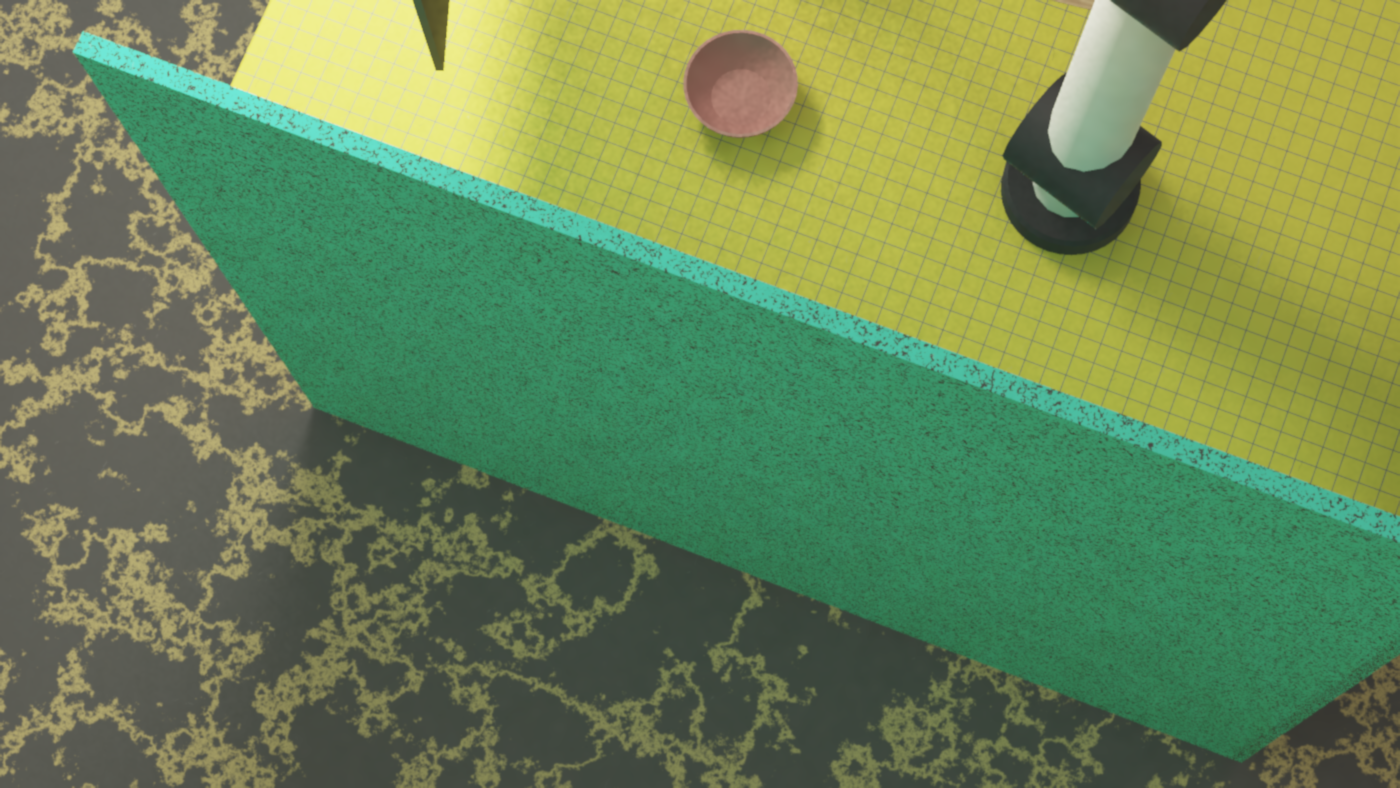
Between the surface at 1128,221 and the bowl at 740,83, the distance is 0.40 m.
The bowl at 740,83 appears at a camera distance of 2.54 m.
Of the surface at 1046,357 and the surface at 373,702, the one with the larger depth is the surface at 373,702.
The z-distance from the camera to the surface at 470,75 is 2.55 m.
The vector from the surface at 795,27 to the surface at 470,75 has a length of 0.32 m.
